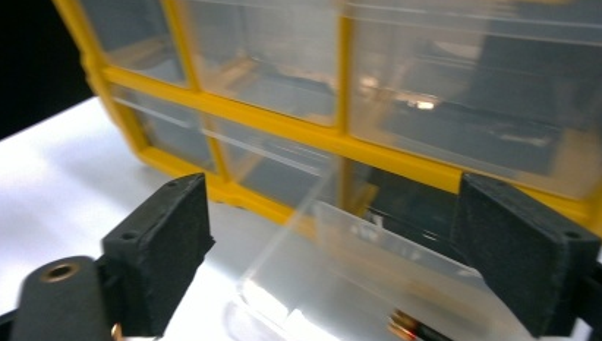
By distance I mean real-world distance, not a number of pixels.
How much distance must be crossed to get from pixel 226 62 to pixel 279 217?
13.2 centimetres

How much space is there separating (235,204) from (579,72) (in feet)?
0.835

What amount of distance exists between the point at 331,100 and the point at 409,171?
5.7 cm

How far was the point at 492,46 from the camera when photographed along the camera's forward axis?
11.8 cm

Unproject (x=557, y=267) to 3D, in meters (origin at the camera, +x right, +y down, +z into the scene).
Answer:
(0.054, 0.020, 0.066)

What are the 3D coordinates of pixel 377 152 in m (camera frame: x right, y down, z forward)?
(0.042, -0.010, 0.175)

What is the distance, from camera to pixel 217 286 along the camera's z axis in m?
0.250

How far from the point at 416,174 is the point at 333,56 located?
7.5 centimetres

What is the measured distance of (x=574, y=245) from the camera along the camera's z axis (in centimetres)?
6.4

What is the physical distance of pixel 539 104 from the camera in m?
0.121

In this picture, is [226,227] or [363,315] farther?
[226,227]

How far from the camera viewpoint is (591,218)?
0.422 feet

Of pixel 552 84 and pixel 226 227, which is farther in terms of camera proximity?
pixel 226 227

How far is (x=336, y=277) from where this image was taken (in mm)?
246

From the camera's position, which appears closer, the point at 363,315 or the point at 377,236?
the point at 377,236

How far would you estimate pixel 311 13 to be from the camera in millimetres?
151

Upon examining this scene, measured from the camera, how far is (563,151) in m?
0.126

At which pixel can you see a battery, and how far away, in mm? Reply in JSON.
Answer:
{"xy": [412, 330], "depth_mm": 204}
